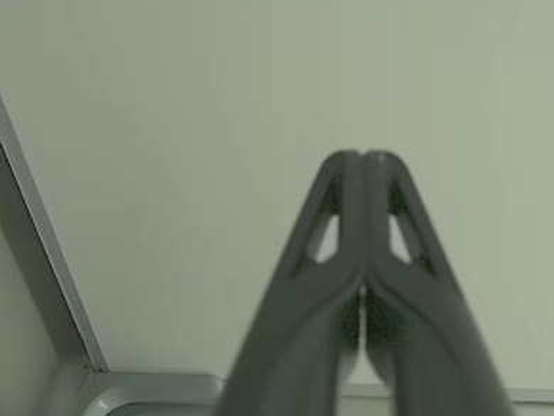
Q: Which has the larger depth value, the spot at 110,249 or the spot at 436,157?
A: The spot at 110,249
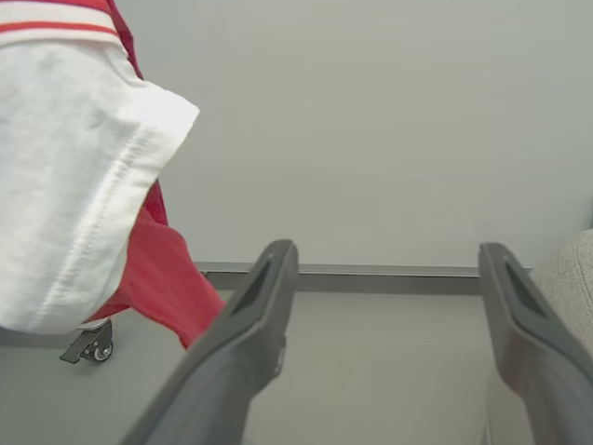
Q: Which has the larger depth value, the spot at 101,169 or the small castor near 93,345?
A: The small castor near 93,345
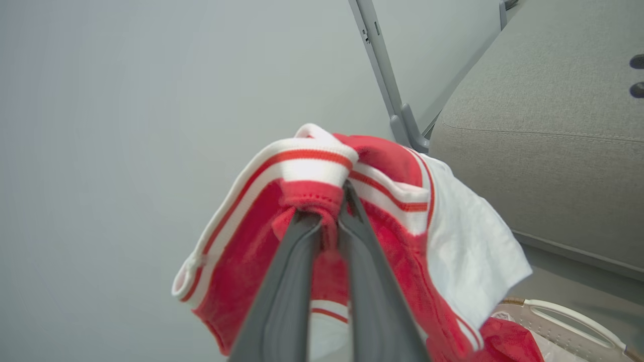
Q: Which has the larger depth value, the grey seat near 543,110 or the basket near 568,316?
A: The grey seat
